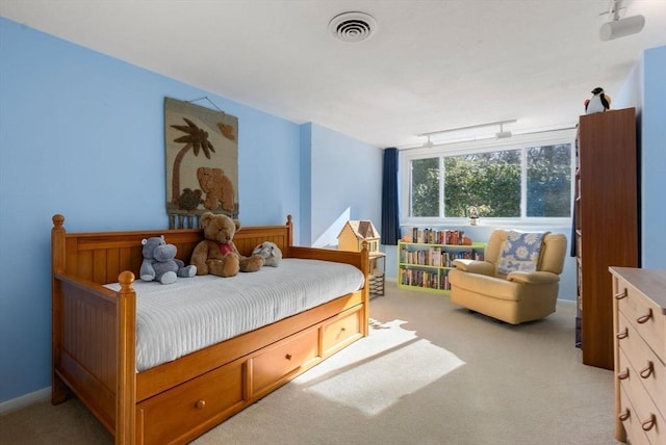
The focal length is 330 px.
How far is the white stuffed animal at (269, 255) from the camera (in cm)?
292.4
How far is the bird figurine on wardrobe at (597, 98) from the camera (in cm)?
243.8
